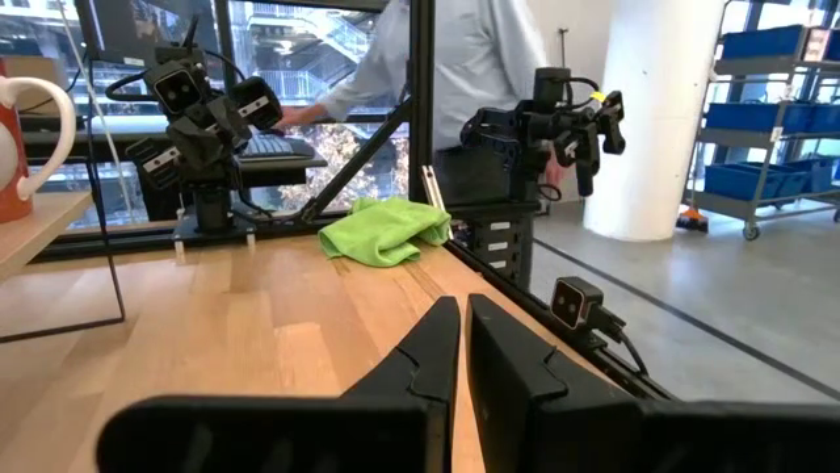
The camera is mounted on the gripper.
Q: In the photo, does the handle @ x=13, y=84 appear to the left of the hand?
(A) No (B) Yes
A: B
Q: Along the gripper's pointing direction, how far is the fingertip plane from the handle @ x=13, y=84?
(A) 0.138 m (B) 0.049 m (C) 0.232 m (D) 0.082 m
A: C
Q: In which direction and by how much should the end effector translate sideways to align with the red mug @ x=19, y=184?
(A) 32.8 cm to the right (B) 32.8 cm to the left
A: B
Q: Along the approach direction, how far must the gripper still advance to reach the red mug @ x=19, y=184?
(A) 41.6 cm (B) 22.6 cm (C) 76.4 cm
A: B
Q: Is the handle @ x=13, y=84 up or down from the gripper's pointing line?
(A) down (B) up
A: B
